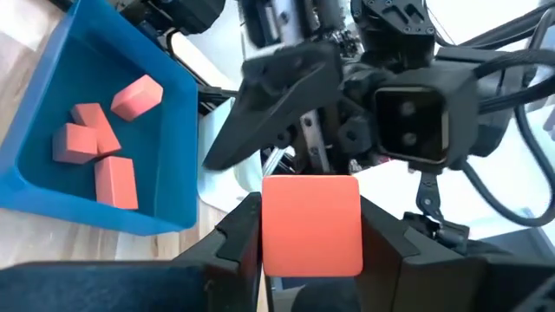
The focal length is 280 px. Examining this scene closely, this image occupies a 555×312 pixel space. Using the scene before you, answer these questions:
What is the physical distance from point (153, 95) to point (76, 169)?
0.419 ft

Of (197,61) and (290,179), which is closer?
(290,179)

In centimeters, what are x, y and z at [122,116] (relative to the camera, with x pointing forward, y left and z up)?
(37.9, 21.2, 5.7)

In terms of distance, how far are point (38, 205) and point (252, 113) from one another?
0.217 meters

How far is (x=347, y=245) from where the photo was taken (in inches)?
3.30

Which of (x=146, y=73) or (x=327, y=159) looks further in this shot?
(x=146, y=73)

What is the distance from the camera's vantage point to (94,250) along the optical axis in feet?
0.948

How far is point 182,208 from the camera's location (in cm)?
35.6

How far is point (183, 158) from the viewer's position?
39.6 centimetres

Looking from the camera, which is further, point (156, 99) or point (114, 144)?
point (156, 99)

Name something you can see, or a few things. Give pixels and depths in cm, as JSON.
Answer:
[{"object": "orange cube", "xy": [311, 224], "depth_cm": 8.6}]

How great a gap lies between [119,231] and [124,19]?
26.6 cm

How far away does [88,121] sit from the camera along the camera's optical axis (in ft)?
1.044

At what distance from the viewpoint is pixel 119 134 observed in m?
0.369

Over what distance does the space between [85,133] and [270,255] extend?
29.8cm

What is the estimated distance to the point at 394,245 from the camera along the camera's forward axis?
66 millimetres

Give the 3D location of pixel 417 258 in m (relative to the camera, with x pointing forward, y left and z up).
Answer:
(0.061, -0.030, -0.022)

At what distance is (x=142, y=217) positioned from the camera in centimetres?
28.1
